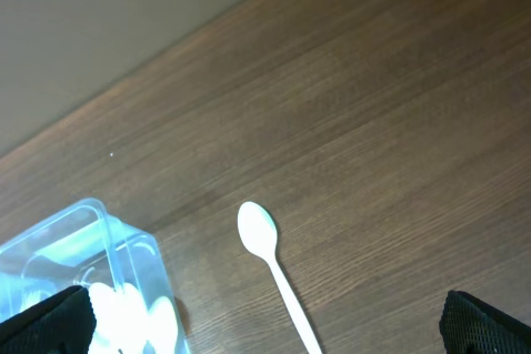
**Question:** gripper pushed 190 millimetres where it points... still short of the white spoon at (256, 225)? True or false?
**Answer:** true

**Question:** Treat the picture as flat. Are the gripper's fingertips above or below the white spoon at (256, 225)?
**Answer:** below

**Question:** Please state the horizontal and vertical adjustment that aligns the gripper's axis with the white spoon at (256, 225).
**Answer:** 13 millimetres to the left, then 131 millimetres down

